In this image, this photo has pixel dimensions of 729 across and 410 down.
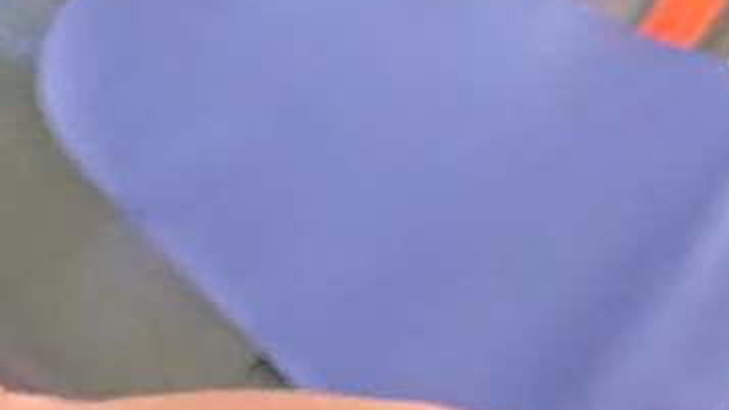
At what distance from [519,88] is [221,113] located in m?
0.189

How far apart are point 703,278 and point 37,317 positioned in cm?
39.8

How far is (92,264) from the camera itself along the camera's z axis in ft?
2.506

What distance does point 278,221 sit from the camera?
2.572 ft

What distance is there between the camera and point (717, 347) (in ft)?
2.536

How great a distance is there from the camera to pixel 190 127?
800 millimetres

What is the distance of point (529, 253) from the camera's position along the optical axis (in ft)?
2.538

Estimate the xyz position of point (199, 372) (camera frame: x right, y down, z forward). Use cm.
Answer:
(-9.7, 9.8, 75.1)

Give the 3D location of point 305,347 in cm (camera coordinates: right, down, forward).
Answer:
(-3.5, 8.4, 75.6)

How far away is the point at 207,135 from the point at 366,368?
179 mm

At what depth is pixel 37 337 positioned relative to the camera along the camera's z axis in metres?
0.746

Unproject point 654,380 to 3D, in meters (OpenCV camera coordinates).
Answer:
(0.169, 0.102, 0.763)

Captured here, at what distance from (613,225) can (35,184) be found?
35.3 centimetres

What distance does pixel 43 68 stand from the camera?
808mm

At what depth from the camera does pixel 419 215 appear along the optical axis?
30.87 inches

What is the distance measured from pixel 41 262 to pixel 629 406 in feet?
1.175

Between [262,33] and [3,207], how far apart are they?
20.0cm

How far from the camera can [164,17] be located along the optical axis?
0.832m
